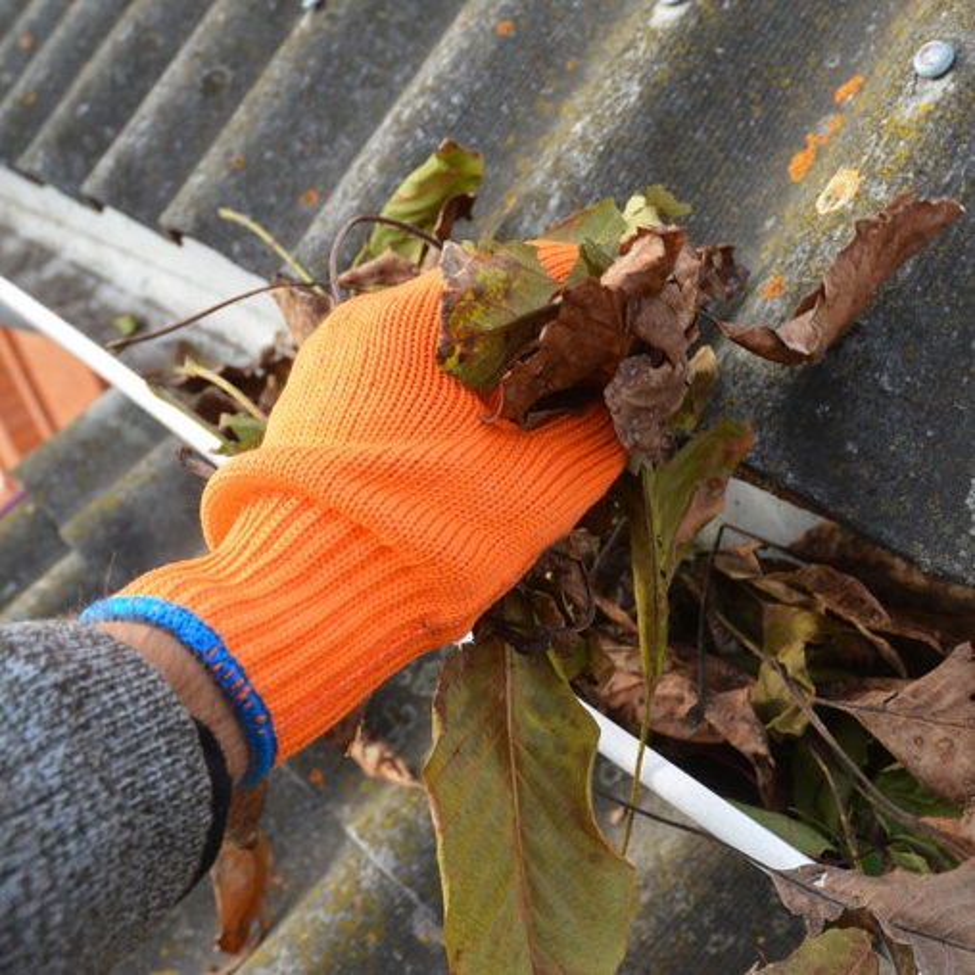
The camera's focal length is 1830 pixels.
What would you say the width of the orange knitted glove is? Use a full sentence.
The estimated width of the orange knitted glove is 8.8 centimeters.
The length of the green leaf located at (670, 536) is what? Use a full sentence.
In the real world, the longest dimension of the green leaf located at (670, 536) is about 15.0 centimeters.
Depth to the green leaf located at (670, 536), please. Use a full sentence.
The green leaf located at (670, 536) appears at a camera distance of 62.6 centimeters.
